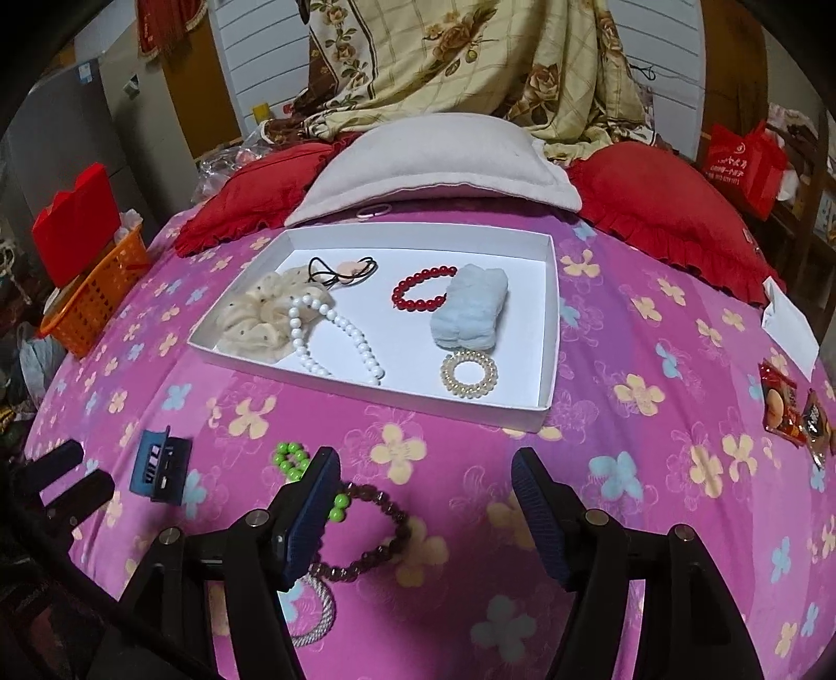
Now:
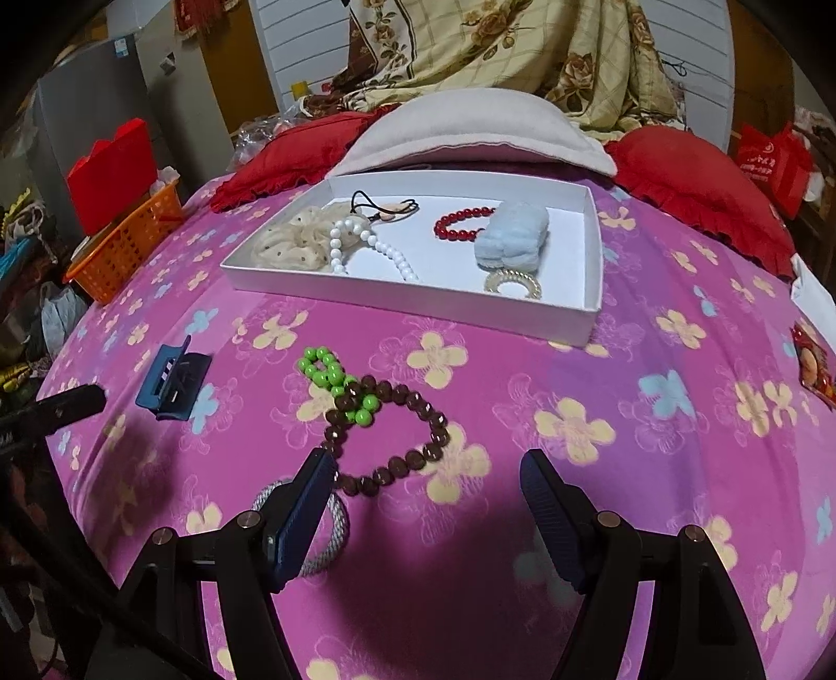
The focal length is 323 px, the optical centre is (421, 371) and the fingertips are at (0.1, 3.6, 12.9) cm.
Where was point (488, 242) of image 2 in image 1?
[444, 325]
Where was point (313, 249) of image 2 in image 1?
[274, 326]
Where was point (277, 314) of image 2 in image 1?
[247, 397]
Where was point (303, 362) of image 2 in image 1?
[277, 457]
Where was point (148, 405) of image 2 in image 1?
[143, 492]
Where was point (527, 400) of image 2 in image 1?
[481, 492]
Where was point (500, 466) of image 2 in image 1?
[457, 553]
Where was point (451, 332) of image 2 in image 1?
[410, 423]
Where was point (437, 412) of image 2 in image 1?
[399, 510]
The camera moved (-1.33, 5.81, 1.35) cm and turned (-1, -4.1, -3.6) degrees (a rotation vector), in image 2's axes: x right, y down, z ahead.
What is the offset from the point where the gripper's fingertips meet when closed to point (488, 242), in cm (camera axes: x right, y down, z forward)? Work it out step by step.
Match in image 1: (444, 325)
Lens distortion: too large to triangulate
Estimated depth ≈ 22.2 cm
Right of the camera ≈ 5.0 cm
Down from the camera ≈ -9.6 cm
Offset = (right, down, depth) − fingertips = (5.0, -9.6, 22.2) − (0.1, 3.6, 12.9) = (4.9, -13.2, 9.3) cm
Between the fingers? no
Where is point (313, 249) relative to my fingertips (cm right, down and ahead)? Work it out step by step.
Match in image 1: (274, 326)
Lens distortion: too large to triangulate
Estimated depth ≈ 26.6 cm
Right of the camera ≈ -9.8 cm
Down from the camera ≈ -11.1 cm
Offset = (right, down, depth) − fingertips = (-9.8, -11.1, 26.6) − (0.1, 3.6, 12.9) = (-9.9, -14.7, 13.7) cm
Between the fingers? no
